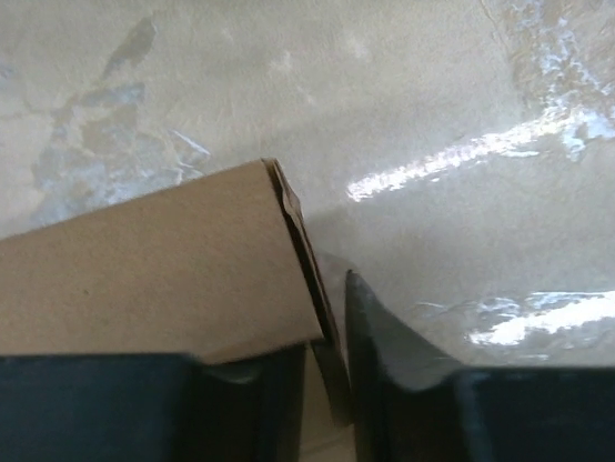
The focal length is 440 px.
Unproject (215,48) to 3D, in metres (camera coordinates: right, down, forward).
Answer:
(-0.039, -0.079, 0.189)

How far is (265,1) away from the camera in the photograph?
0.606ft

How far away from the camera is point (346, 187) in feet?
0.582

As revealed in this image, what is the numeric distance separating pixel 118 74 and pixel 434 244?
15.7cm

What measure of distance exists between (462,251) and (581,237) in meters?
0.044

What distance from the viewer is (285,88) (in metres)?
0.183

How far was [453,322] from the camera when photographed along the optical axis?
0.552 ft

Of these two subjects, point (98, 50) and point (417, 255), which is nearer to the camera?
point (417, 255)

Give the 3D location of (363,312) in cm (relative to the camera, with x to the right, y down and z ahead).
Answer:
(1.4, 2.0, 10.5)

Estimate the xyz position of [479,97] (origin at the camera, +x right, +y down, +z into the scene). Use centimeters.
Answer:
(6.7, -5.2, 16.6)

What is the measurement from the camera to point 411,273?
17.2cm

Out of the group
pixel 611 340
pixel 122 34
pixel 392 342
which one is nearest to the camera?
pixel 392 342

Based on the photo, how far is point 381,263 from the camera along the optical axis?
17.4 cm

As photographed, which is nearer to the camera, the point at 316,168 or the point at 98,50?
the point at 316,168

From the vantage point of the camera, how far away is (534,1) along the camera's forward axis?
0.162m

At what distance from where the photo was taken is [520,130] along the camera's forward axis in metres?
0.163

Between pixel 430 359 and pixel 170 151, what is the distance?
0.504 feet

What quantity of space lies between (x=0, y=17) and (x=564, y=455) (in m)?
0.272

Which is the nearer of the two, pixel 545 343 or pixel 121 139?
pixel 545 343

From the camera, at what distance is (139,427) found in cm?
3.1

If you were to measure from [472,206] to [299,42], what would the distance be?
97 mm

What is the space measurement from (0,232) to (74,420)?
22.2 cm

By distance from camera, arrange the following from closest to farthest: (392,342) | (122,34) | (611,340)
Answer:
(392,342)
(611,340)
(122,34)
